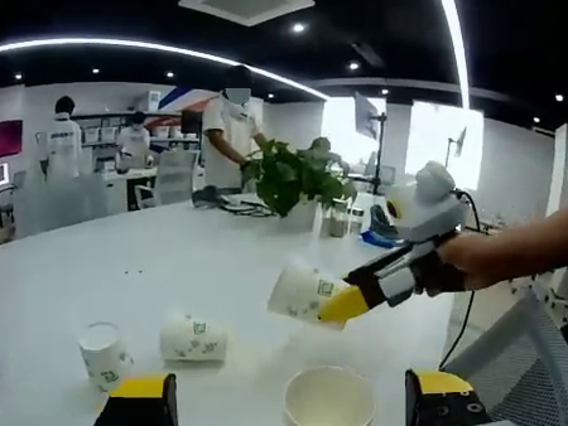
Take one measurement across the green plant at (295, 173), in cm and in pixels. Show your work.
True size ≈ 30.4 cm
Endpoints: (257, 183), (343, 162)
Size in the image = √((343 − 257)² + (183 − 162)²) = 89 px
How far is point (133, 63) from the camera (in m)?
3.462
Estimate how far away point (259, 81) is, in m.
5.589
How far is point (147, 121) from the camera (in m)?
4.472
